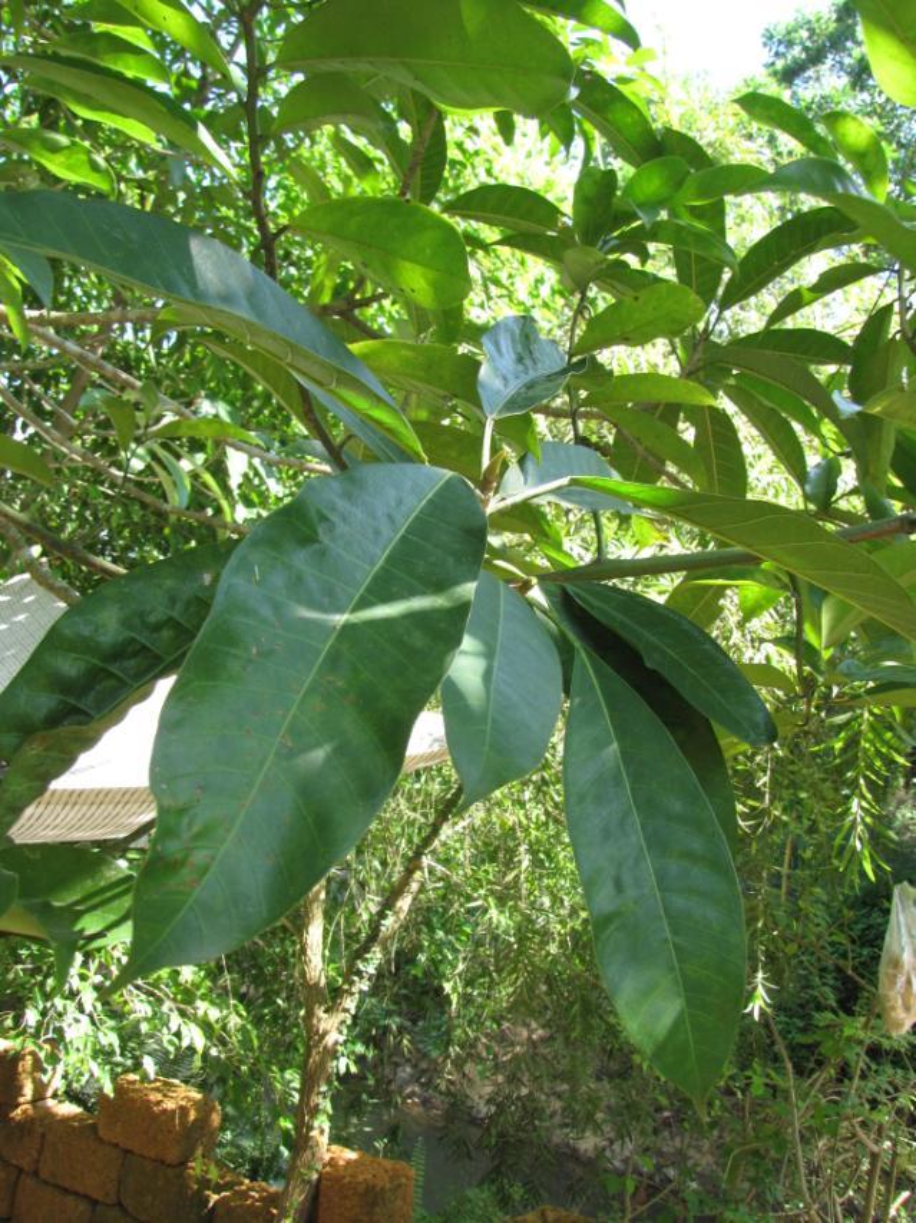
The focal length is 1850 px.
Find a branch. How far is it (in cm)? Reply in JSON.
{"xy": [389, 915], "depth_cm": 379.6}
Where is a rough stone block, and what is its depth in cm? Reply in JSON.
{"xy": [158, 1119], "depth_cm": 412.6}
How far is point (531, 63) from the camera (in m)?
1.878
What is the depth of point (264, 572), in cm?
166.1
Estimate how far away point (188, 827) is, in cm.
159.6
